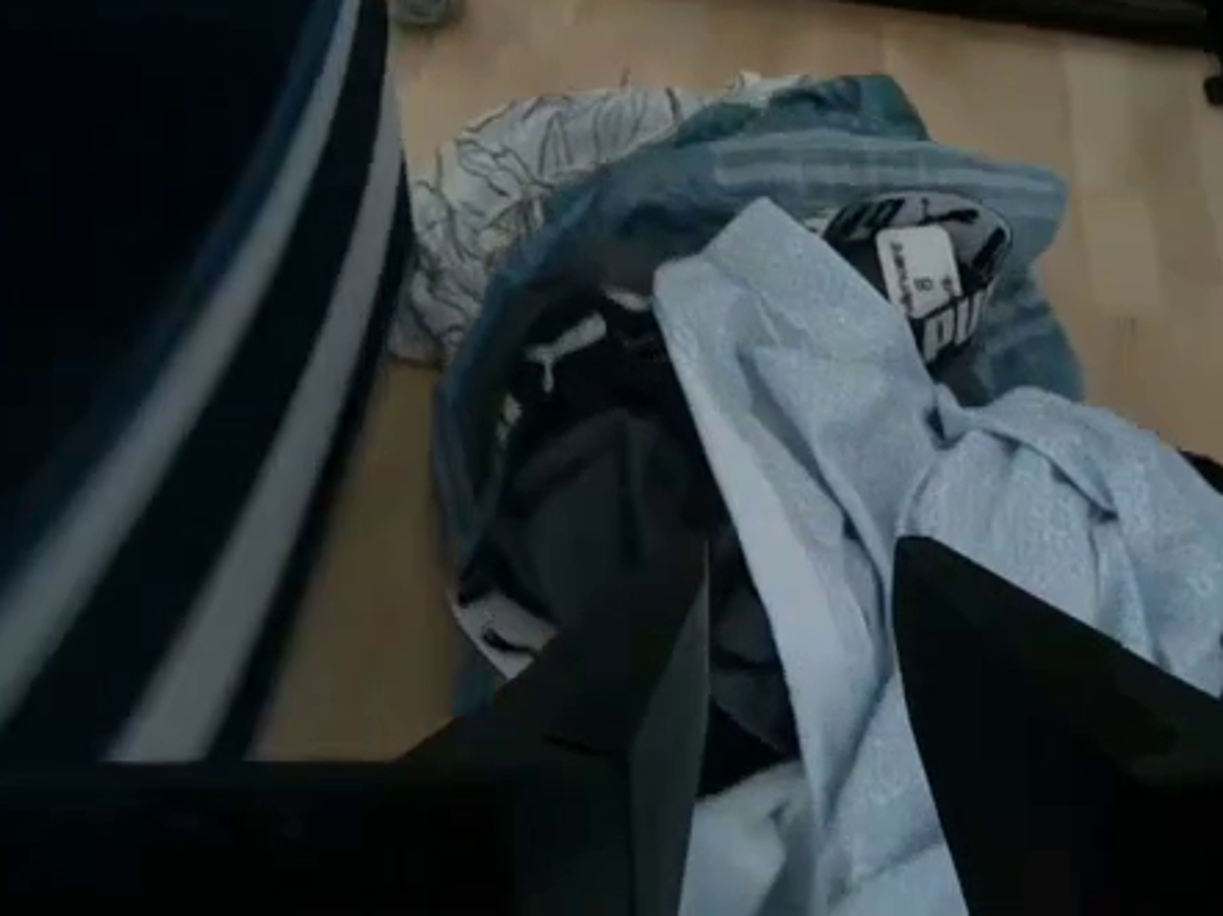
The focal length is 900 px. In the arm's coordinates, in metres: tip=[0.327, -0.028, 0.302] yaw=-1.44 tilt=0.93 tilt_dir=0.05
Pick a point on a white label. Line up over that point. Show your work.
White label: pixel (922, 283)
Where the gripper would land: (666, 875)
Offset right in the image ≈ 0.094 m
Offset up in the image ≈ 0.215 m
Image right, in the arm's axes = (cos(yaw), sin(yaw)) = (cos(-1.44), sin(-1.44)) = (0.130, -0.991)
Image up, in the arm's axes = (-sin(yaw), cos(yaw)) = (0.991, 0.130)
Move = offset right × image right + offset up × image up = 0.094 × (0.130, -0.991) + 0.215 × (0.991, 0.130) = (0.225, -0.065) m
Target = tip + move = (0.327, -0.028) + (0.225, -0.065) = (0.552, -0.093) m
Distance to move = √(0.225² + (-0.065)²) = 0.234 m
Already lined up (within 0.02 m)? 0.234 ≥ 0.02, so no
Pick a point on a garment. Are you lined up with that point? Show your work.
Garment: pixel (861, 463)
Where the gripper would land: (666, 875)
Offset right in the image ≈ 0.051 m
Offset up in the image ≈ 0.105 m
Image right, in the arm's axes = (cos(yaw), sin(yaw)) = (cos(-1.44), sin(-1.44)) = (0.130, -0.991)
Image up, in the arm's axes = (-sin(yaw), cos(yaw)) = (0.991, 0.130)
Move = offset right × image right + offset up × image up = 0.051 × (0.130, -0.991) + 0.105 × (0.991, 0.130) = (0.111, -0.037) m
Target = tip + move = (0.327, -0.028) + (0.111, -0.037) = (0.438, -0.065) m
Distance to move = √(0.111² + (-0.037)²) = 0.117 m
Lined up (within 0.02 m)? 0.117 ≥ 0.02, so no
